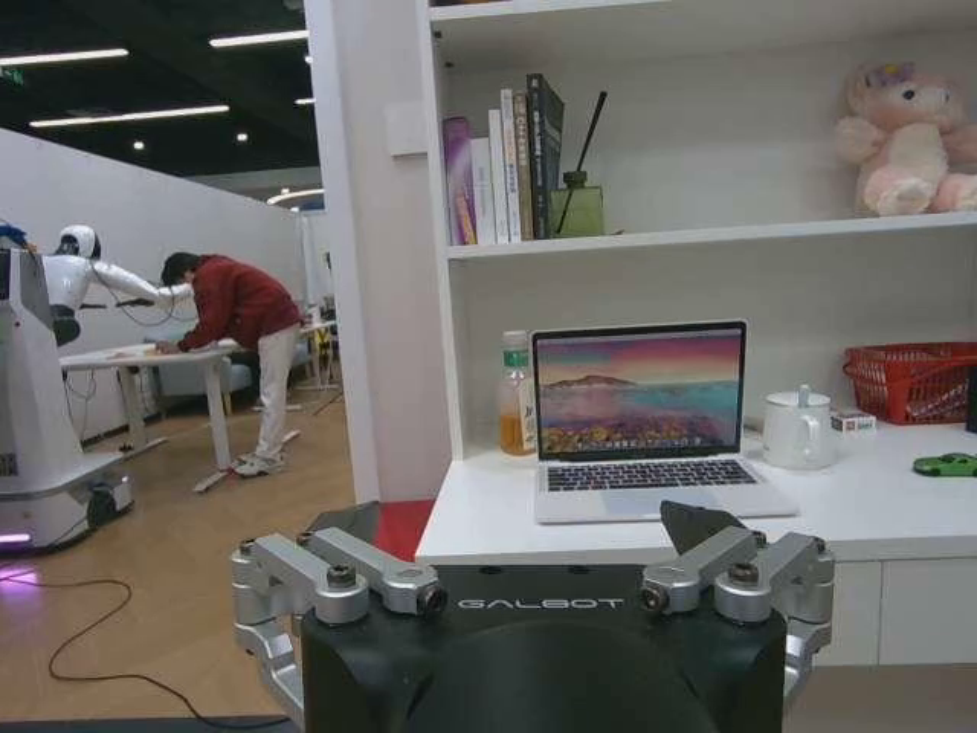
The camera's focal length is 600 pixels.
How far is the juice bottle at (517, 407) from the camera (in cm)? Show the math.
Actual size ≈ 20.0 cm
Opposite edges: (514, 331), (519, 453)
Size in pixels = √((519 - 514)² + (453 - 331)²) = 122 px
Depth = focal length · actual size / size in pixels = 600 · 20.0 / 122 = 98.4 cm
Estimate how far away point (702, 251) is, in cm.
113.5
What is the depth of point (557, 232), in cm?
103.5
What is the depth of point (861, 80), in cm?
103.9
